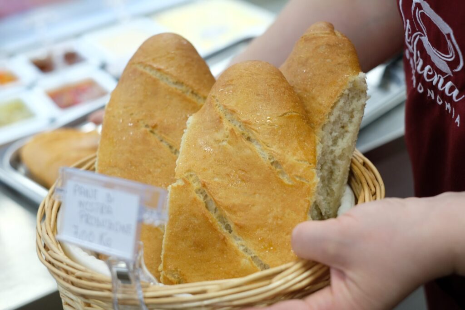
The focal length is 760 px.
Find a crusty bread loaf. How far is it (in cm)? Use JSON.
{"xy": [152, 119], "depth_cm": 77.6}
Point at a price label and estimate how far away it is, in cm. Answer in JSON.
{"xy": [103, 212], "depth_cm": 59.4}
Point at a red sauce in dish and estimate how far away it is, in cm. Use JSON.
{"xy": [76, 93], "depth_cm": 138.8}
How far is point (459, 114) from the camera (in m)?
0.704
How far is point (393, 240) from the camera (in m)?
0.600
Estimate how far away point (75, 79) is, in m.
1.417
